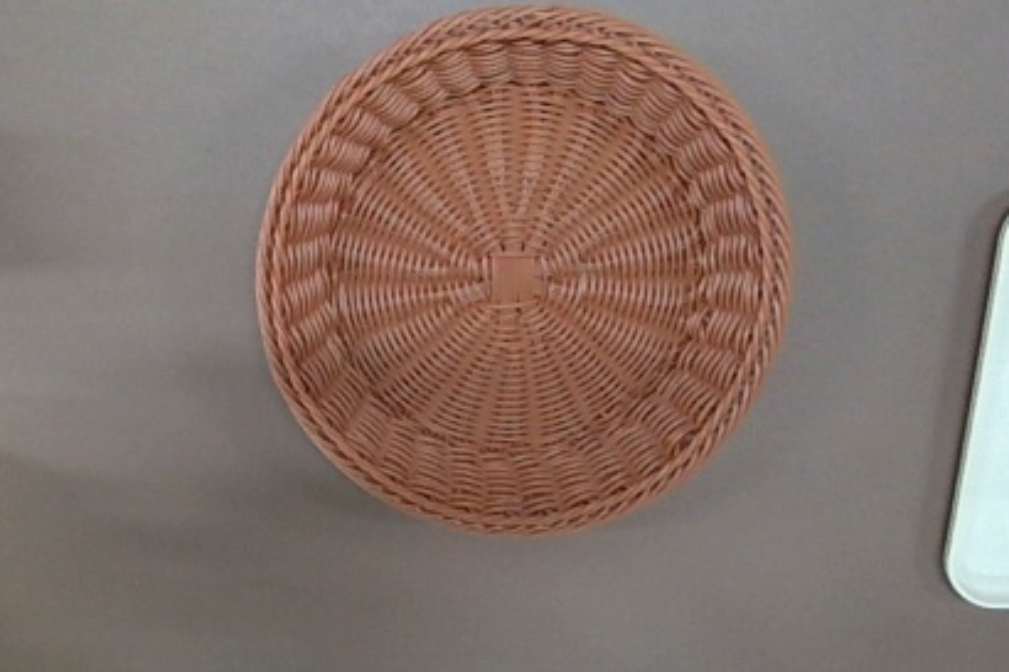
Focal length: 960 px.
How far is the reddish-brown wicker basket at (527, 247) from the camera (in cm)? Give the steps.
True span: about 28.7 cm
Opposite edges: (259, 270), (788, 270)
Apparent span = 788 - 259 = 529 px
Depth = focal length * true span / apparent span = 960 * 28.7 / 529 = 52.1 cm
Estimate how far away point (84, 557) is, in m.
0.642
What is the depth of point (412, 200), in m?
0.559
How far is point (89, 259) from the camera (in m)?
0.591
